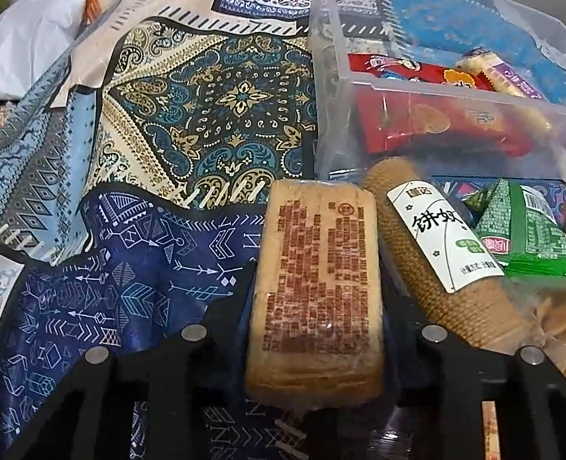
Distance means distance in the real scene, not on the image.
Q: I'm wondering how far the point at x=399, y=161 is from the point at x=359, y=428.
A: It comes to 5.0 inches.
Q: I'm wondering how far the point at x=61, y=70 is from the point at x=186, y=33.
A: It comes to 6.4 inches.
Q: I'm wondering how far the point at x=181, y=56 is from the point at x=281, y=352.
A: It comes to 10.0 inches.
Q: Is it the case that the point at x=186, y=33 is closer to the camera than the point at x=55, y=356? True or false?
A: false
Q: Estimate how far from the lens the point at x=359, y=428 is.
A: 4.6 inches.
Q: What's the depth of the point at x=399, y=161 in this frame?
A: About 6.2 inches from the camera.
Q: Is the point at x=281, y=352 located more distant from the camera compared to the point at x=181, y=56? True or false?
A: false
